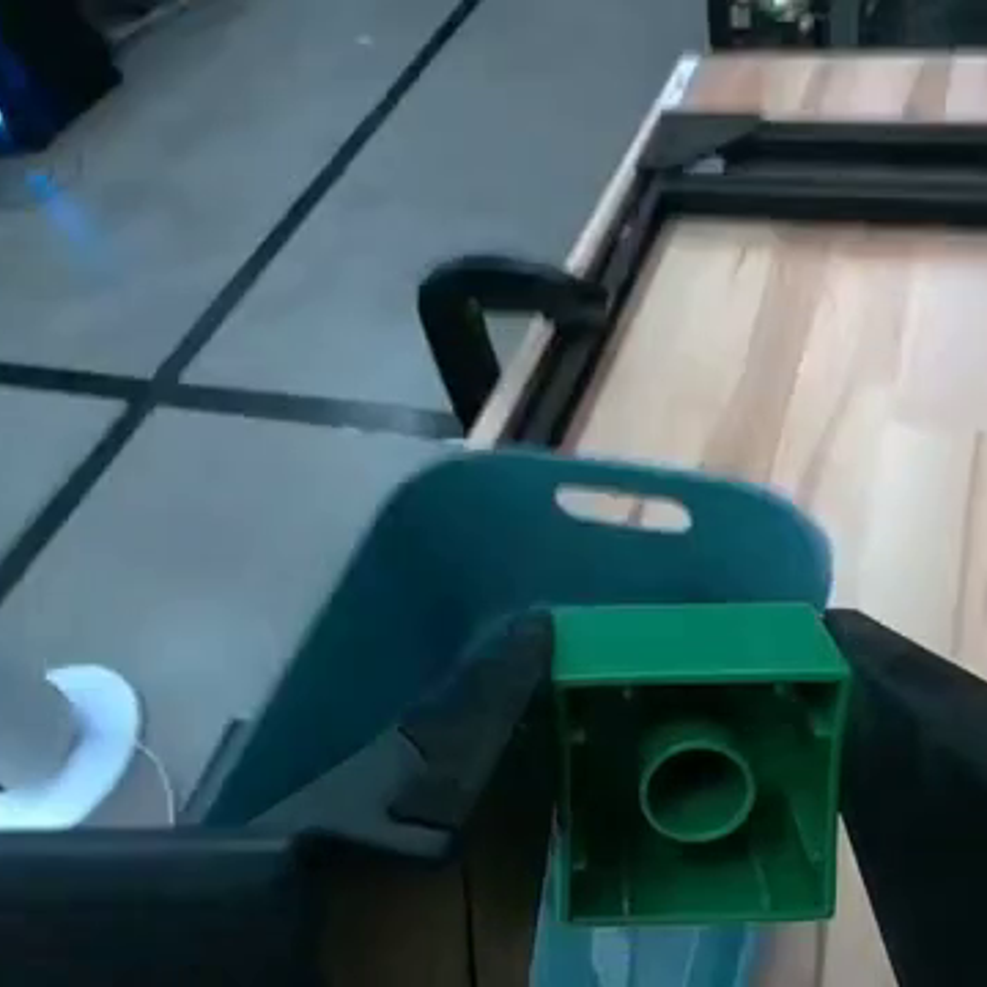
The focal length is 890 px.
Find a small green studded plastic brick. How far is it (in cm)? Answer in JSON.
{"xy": [700, 689], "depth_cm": 10.1}
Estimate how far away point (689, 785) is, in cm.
10.4
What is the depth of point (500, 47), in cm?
280.1
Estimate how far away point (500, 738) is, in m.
0.072
